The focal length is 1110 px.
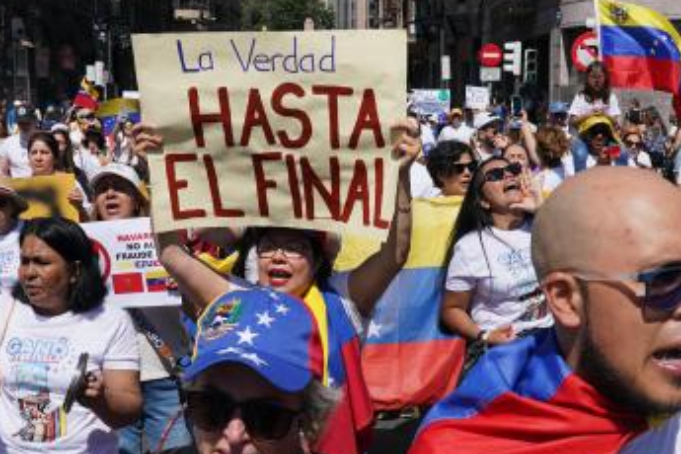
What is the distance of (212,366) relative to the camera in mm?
2228

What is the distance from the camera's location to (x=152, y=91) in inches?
156

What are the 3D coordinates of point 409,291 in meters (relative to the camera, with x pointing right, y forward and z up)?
(0.44, 7.13, -0.41)

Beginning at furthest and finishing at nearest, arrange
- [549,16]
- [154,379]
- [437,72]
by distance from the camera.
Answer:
[437,72] > [549,16] > [154,379]

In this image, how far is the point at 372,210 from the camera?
3928 millimetres

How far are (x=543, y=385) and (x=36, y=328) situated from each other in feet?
8.58

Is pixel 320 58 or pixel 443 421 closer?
pixel 443 421

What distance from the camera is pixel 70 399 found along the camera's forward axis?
12.6 feet

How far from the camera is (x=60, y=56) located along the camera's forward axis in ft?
167

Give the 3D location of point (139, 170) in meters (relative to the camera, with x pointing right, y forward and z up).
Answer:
(-1.55, 8.59, 0.43)

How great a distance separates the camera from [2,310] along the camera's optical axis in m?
4.29

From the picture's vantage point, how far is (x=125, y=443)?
16.7 ft

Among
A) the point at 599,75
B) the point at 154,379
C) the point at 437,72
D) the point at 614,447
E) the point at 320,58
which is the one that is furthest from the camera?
the point at 437,72

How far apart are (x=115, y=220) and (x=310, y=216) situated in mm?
2298

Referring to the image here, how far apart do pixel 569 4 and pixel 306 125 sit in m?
31.1

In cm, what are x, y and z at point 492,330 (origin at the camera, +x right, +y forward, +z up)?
(80, 586, -55)

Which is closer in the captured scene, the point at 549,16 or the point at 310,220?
the point at 310,220

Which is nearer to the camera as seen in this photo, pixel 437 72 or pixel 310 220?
pixel 310 220

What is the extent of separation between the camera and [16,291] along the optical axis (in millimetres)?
4495

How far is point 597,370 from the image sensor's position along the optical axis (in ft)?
6.18

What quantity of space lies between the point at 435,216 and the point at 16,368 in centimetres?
402

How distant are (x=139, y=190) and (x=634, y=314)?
4820 millimetres

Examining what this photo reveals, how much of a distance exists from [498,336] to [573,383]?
3933 millimetres
